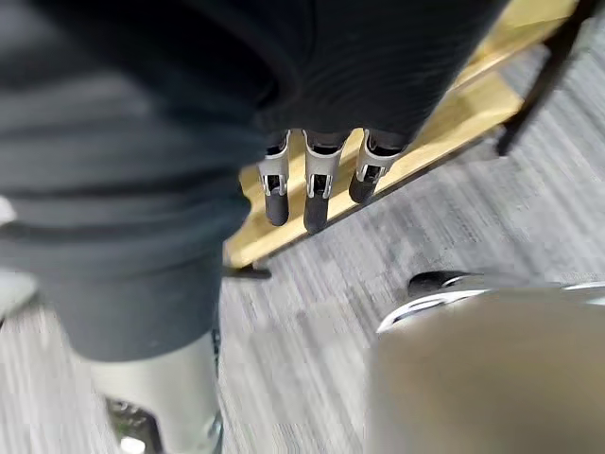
Prompt: How far is point (426, 84) to point (35, 354)? Give it in mm.
Response: 1167

Prompt: How far is point (124, 406) to point (63, 387)? Give it in mm.
Response: 998

Prompt: How far is point (35, 214) to point (37, 343)? Give it in mm.
Response: 1104

Prompt: What's the depth of point (69, 357) in this frame? Give it in mm.
Response: 786

